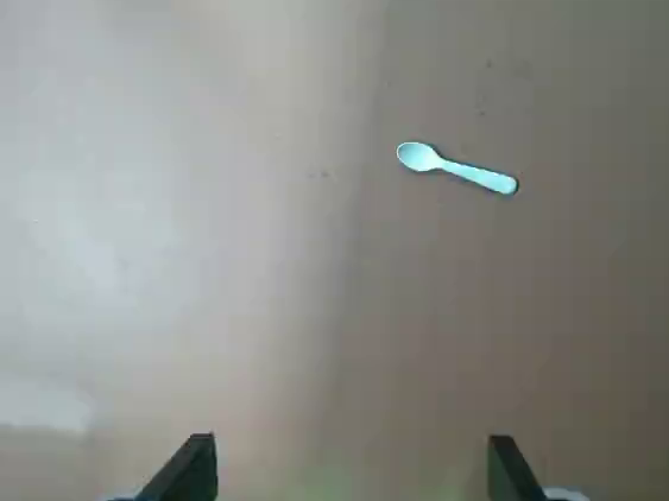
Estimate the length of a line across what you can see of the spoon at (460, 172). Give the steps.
True span ≈ 15.8 cm
Edges: (397, 148), (512, 193)
Span in the image = √((512 - 397)² + (193 - 148)²) = 123 px
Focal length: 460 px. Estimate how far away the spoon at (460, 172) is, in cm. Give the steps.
Distance from the camera = focal length · true span / span in the image = 460 · 15.8 / 123 = 59.1 cm
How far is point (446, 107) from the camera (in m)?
0.568
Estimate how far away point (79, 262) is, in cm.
62.3
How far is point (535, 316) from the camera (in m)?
0.624
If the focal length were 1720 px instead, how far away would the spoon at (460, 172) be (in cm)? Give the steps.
Distance from the camera = focal length · true span / span in the image = 1720 · 15.8 / 123 = 220.9 cm
